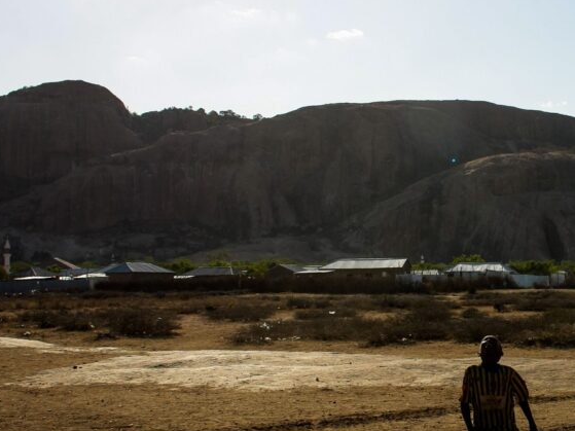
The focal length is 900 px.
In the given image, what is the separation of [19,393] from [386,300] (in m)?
29.1

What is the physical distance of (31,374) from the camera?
1835cm

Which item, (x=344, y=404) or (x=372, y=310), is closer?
(x=344, y=404)

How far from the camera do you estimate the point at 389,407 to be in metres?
13.3

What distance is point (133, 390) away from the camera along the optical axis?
15877 millimetres

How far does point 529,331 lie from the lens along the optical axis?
25436 mm

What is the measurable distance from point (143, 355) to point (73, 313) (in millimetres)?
18399

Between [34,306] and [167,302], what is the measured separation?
6.39m

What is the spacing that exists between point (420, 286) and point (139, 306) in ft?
64.4

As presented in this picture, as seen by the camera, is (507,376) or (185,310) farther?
(185,310)

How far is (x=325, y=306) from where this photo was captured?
1658 inches

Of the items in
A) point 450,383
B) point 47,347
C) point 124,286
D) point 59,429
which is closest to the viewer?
point 59,429

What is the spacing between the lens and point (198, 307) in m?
42.9

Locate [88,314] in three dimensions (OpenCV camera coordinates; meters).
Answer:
(-7.97, 4.04, 38.16)

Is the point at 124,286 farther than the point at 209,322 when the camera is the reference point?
Yes

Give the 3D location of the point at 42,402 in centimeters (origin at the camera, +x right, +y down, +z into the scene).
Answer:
(-373, 290, 1457)

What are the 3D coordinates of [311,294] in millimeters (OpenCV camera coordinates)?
(1521, 4936, 56259)

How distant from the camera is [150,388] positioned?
1611 cm

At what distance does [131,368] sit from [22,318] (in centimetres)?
2021

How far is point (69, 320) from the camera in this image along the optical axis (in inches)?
1365

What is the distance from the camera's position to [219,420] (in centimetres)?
1258

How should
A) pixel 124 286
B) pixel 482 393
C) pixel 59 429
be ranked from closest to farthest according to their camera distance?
1. pixel 482 393
2. pixel 59 429
3. pixel 124 286

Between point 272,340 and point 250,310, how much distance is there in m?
12.2
